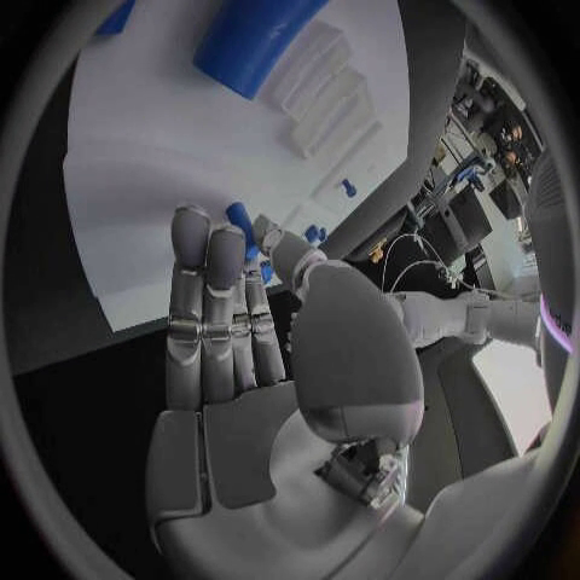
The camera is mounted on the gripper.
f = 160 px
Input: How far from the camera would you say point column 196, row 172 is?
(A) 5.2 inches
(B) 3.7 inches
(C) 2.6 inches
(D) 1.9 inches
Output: B
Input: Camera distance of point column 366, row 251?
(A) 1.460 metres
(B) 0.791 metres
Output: A
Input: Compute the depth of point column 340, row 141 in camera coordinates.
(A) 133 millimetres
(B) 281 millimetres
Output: A
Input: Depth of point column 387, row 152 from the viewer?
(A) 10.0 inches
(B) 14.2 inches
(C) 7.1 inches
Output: C
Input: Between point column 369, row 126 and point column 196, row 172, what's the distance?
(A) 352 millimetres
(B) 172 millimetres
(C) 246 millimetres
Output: B
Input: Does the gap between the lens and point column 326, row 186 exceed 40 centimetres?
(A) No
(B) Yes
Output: A
